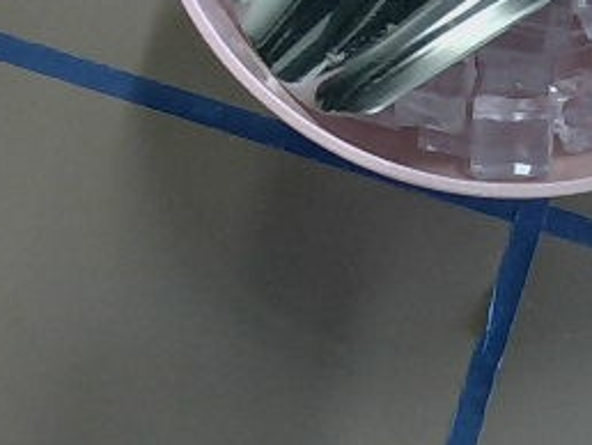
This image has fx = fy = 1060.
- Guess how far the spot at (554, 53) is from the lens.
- Approximately 32.8 cm
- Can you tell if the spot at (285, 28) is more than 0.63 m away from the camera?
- No
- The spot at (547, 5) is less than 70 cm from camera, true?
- Yes
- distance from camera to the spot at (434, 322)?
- Approximately 36.8 cm
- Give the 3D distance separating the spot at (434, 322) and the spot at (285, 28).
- Approximately 11.7 cm
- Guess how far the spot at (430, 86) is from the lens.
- Approximately 32.5 cm
